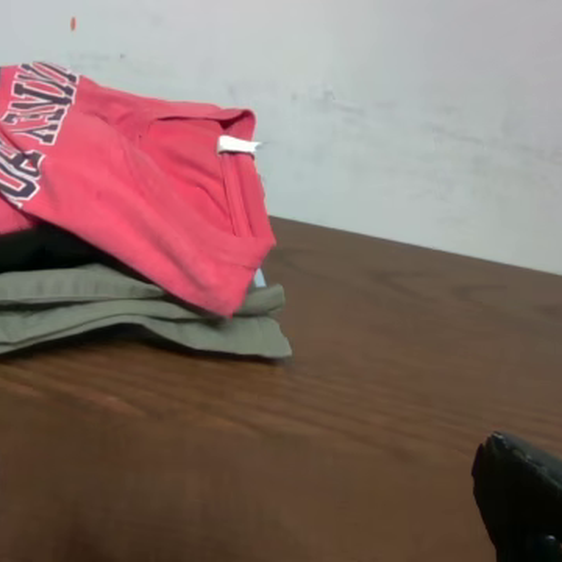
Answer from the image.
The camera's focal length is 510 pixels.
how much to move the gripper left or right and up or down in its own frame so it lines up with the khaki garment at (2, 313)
Shift 14.4 cm left and 8.2 cm down.
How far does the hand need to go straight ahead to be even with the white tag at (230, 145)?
Around 29.6 cm forward.
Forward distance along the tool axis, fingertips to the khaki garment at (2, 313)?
Roughly 19.9 cm.
